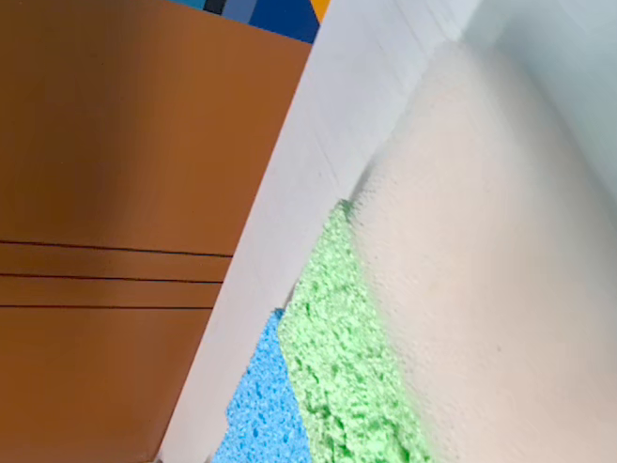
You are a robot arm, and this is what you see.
Q1. Say the depth of pixel (310, 110). In cm, please. Return JSON.
A1. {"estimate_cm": 29.5}

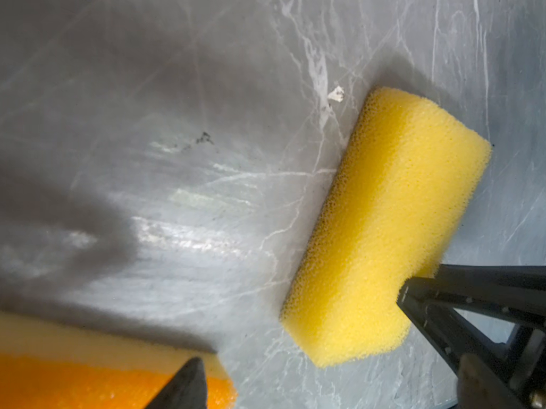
Q2. Say the depth of pixel (250, 139). In cm, please. Return JSON.
A2. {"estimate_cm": 12.3}

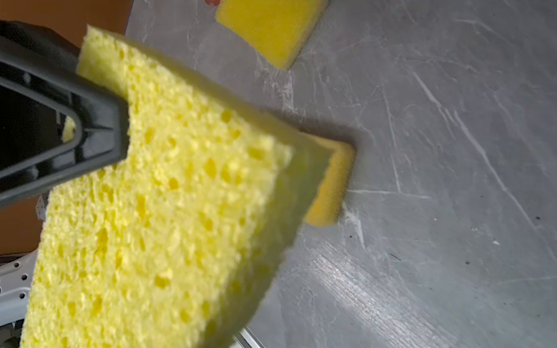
Q3. Say the depth of pixel (551, 329). In cm, please. Return JSON.
A3. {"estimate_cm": 29.1}

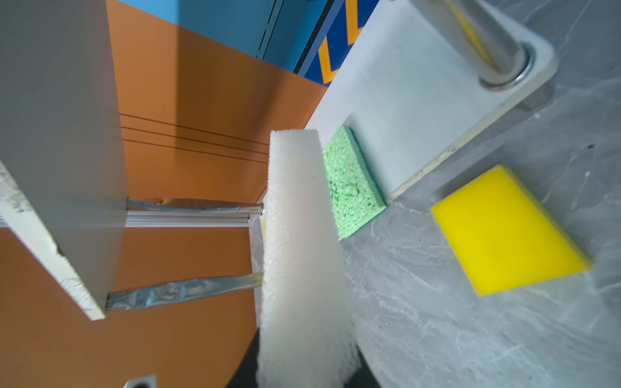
Q4. Say the depth of pixel (468, 152). In cm, please. Return JSON.
A4. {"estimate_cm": 22.8}

